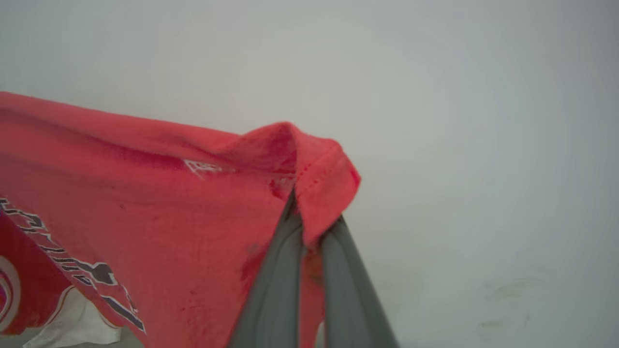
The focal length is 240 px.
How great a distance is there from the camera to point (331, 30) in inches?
10.71

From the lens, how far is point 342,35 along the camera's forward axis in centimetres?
27.3

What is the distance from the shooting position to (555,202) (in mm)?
326

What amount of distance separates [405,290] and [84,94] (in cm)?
58.2

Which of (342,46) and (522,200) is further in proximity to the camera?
(522,200)

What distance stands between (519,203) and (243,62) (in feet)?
1.393

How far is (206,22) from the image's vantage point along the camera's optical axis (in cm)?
27.6

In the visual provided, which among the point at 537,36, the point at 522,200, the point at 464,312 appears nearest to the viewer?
the point at 537,36

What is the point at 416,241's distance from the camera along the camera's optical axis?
366 millimetres

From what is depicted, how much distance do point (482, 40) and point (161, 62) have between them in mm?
389

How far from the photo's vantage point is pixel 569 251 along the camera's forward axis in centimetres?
35.6

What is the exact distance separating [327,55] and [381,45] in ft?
0.208

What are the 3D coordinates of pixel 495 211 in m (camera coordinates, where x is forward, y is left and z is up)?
(0.336, -0.271, -0.058)

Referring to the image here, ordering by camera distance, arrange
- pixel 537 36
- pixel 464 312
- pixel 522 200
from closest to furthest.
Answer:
1. pixel 537 36
2. pixel 522 200
3. pixel 464 312

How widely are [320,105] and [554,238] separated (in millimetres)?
414

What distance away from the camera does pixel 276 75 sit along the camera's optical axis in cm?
29.2

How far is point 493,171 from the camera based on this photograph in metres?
0.314

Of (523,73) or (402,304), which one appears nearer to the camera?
(523,73)

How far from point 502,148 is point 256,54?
0.338 m

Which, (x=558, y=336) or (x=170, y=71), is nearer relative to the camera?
(x=170, y=71)

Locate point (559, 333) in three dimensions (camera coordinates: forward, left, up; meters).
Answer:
(0.434, -0.500, -0.323)

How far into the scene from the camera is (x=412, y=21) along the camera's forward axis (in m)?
0.264

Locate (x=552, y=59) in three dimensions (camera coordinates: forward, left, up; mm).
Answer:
(265, -290, 134)
